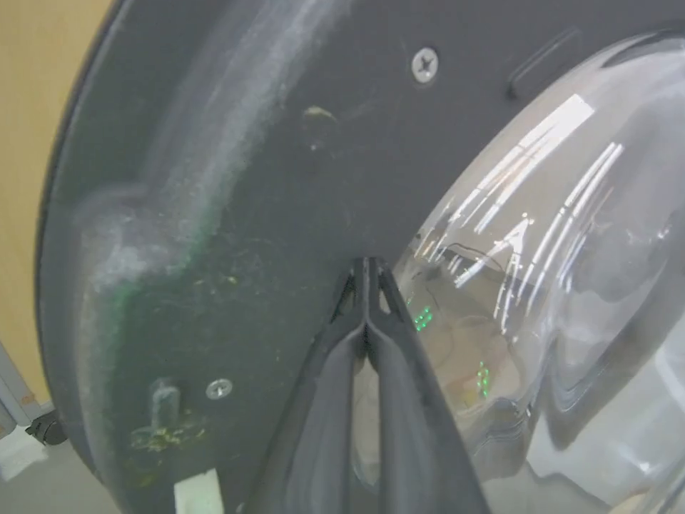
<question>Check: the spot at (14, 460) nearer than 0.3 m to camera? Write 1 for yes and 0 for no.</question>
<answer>0</answer>
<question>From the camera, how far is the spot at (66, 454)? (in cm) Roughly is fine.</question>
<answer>Estimated at 73 cm.</answer>
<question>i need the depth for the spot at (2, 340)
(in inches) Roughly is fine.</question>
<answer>It's about 23 in away.</answer>
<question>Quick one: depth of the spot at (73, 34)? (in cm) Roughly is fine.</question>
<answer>It's 43 cm away.</answer>
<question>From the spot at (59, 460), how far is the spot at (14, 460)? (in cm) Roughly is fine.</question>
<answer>roughly 7 cm</answer>
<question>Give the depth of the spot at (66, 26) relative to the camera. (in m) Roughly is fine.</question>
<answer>The spot at (66, 26) sits about 0.43 m away.</answer>
